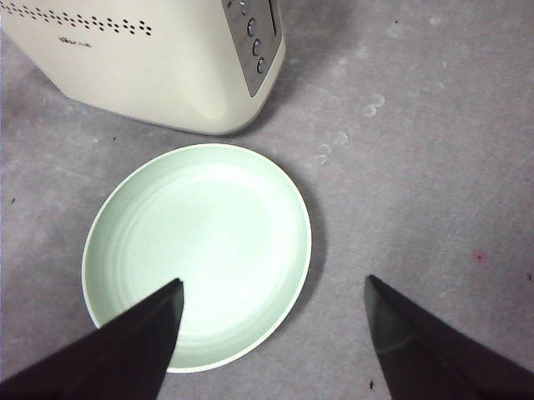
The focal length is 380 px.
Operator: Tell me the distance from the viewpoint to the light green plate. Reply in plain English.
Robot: It's about 35.2 centimeters away.
